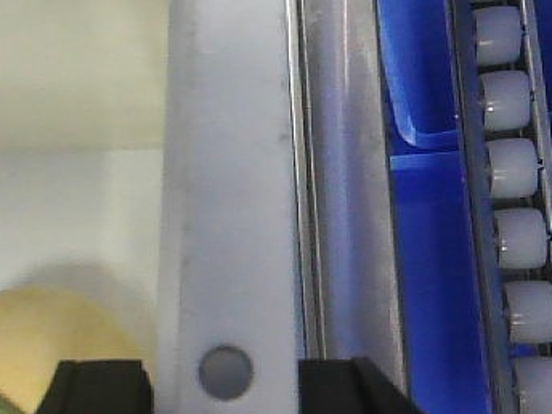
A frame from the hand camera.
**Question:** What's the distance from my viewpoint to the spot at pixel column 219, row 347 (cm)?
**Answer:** 9.3 cm

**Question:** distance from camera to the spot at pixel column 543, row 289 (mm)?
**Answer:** 389 mm

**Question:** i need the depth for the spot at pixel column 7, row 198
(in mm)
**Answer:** 345 mm

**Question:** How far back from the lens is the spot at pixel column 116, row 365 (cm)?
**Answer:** 10.4 cm

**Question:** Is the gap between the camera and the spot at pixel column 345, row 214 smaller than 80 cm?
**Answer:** yep

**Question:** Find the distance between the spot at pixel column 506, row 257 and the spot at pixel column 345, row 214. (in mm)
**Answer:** 99 mm

